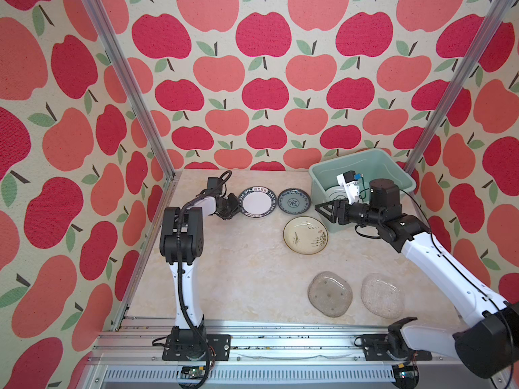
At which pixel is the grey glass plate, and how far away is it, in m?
(329, 294), 0.864 m
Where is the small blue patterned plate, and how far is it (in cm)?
(294, 201), 111.6 cm
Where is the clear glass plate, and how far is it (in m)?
(382, 295), 0.857 m
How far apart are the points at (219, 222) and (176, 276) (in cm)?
44.5
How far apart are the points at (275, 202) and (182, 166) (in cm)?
52.7
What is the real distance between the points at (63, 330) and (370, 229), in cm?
105.4
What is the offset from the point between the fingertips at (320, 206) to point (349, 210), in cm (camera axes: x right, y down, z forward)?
6.5, 0.6, -8.5
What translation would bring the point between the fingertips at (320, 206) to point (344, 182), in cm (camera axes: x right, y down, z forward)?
5.6, -7.0, -7.0
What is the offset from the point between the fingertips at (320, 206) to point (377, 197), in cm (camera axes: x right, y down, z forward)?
11.1, -2.9, -15.4
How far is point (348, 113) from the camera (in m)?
1.041
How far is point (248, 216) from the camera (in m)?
1.057
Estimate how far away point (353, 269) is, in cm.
92.2
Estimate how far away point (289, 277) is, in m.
0.904
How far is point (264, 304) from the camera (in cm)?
84.2
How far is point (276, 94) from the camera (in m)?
0.974
